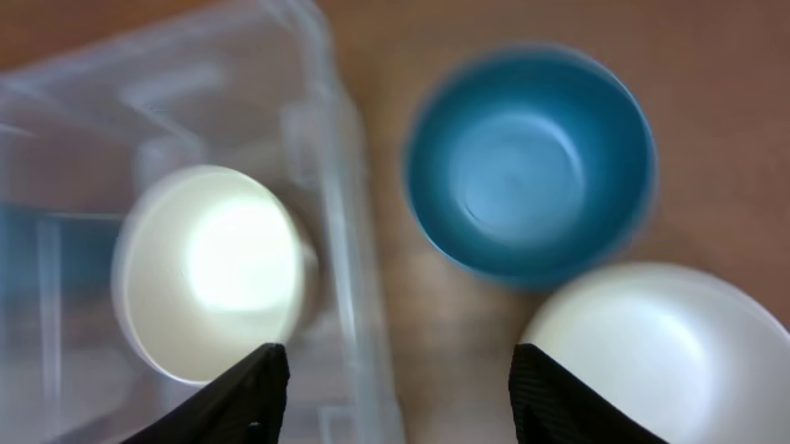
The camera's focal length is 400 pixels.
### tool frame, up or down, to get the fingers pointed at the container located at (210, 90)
up

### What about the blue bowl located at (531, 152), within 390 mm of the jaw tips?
yes

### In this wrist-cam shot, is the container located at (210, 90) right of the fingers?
no

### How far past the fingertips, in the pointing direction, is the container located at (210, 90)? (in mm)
approximately 273 mm

